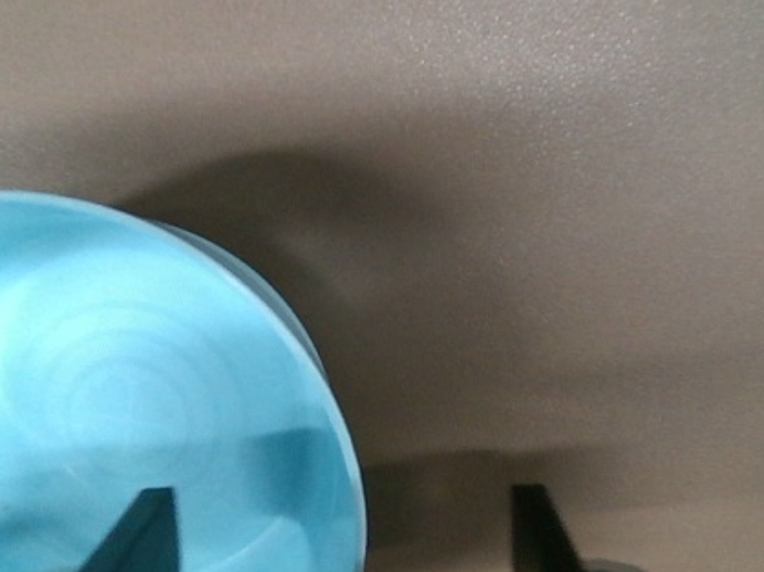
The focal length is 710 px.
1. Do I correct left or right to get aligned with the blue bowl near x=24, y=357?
left
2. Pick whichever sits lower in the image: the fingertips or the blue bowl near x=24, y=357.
the fingertips
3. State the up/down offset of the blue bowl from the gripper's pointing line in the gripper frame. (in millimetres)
up 36 mm
